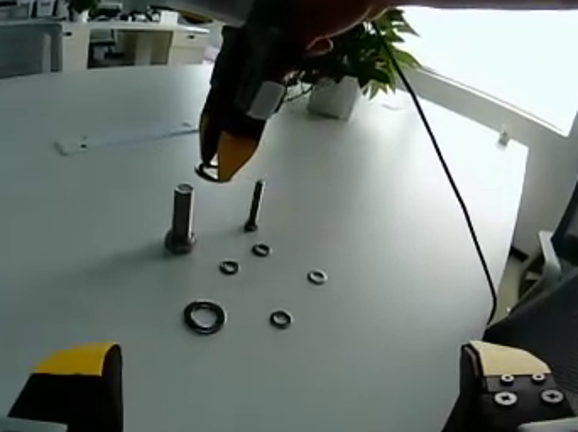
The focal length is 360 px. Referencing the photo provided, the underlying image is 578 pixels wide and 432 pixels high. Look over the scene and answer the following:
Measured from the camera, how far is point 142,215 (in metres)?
0.392

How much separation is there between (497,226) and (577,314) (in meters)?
0.363

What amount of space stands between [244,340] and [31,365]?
0.572ft

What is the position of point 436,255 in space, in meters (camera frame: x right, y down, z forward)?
(0.207, 0.057, 0.470)

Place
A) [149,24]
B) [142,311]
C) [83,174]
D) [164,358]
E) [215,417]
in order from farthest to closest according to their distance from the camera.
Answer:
[149,24] > [83,174] > [142,311] > [164,358] > [215,417]

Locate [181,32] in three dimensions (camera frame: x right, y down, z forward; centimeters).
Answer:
(-99.6, -169.1, 290.1)

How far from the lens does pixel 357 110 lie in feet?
3.806

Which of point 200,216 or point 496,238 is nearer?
point 200,216

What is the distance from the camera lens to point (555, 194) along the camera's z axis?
1.932 meters

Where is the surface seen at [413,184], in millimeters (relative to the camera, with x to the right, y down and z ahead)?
(247, -60, 681)

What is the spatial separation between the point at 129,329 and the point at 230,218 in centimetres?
20.4

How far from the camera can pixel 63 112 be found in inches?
23.81

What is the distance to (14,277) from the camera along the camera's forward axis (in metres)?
0.255

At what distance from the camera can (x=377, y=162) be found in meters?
0.745

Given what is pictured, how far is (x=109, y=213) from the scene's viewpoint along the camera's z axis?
0.377 meters

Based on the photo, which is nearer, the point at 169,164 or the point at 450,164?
the point at 169,164

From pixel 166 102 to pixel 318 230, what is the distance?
21.70 inches

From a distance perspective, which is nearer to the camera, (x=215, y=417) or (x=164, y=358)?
(x=215, y=417)

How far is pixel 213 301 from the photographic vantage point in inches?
12.25

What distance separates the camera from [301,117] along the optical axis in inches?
36.10

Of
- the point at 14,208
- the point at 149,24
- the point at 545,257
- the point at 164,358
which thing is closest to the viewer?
the point at 164,358

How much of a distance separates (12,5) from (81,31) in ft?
6.601

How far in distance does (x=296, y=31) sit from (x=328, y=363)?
0.265 m
